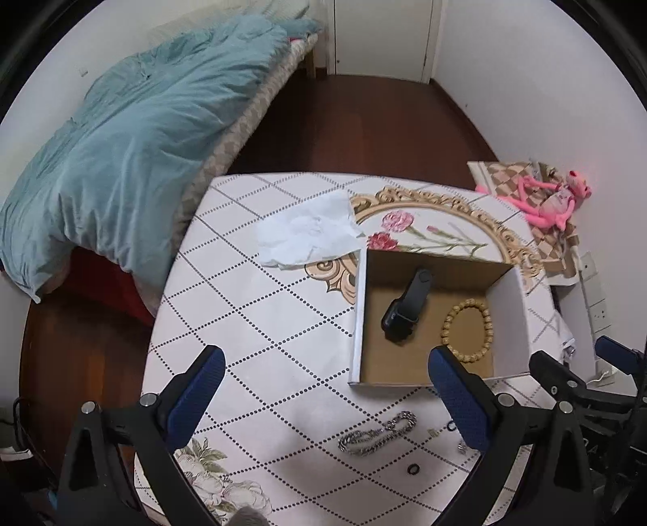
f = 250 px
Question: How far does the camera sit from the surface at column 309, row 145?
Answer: 43.5 inches.

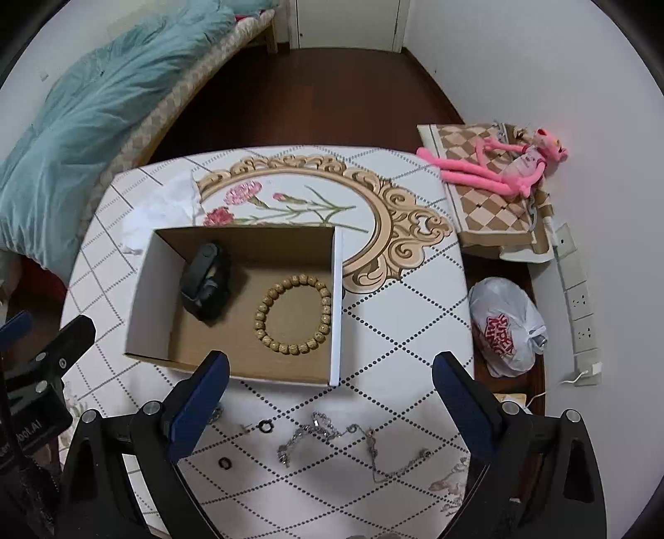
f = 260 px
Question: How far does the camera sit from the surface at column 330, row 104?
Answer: 41.7 inches.

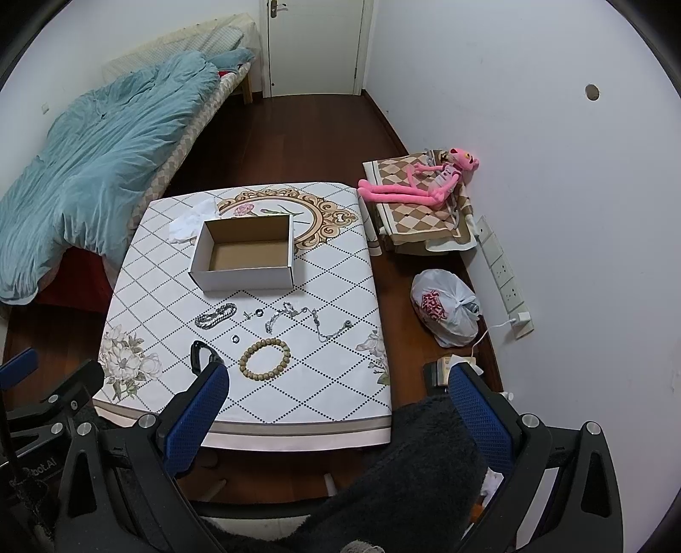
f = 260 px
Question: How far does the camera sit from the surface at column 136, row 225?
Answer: 21.5 inches.

